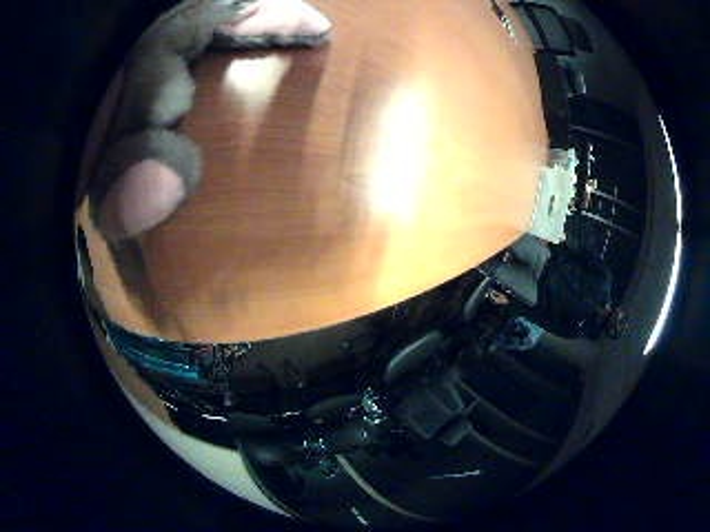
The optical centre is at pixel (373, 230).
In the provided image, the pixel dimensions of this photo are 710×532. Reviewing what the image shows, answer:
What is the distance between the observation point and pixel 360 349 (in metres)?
1.44

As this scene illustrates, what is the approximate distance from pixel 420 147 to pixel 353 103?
64mm

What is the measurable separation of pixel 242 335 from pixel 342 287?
94mm

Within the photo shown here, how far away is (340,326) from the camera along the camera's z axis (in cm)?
119.3

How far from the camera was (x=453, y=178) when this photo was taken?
0.16 metres

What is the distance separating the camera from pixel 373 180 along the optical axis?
112 mm

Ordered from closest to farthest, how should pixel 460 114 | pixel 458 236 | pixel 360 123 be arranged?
1. pixel 360 123
2. pixel 460 114
3. pixel 458 236

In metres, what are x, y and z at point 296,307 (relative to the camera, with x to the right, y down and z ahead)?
(-0.059, 0.061, 0.111)

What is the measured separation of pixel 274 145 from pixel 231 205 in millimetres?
39

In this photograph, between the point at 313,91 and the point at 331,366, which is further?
the point at 331,366

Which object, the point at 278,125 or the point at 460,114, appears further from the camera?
the point at 460,114

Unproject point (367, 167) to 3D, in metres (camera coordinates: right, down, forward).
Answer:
(-0.004, -0.039, 0.107)

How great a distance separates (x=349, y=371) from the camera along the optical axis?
1498 millimetres

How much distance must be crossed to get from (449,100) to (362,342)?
5.979 feet

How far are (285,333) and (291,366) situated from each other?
1641 millimetres

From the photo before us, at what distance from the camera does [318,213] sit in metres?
0.10

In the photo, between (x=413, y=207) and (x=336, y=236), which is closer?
(x=336, y=236)

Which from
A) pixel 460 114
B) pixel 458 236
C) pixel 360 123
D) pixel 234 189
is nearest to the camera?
pixel 234 189

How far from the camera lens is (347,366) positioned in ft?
4.80

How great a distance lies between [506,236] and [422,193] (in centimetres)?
39.1

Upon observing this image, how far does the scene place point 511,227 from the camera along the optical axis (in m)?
0.37

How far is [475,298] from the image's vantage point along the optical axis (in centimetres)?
123.7

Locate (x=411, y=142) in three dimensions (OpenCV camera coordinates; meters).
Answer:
(0.029, -0.064, 0.118)
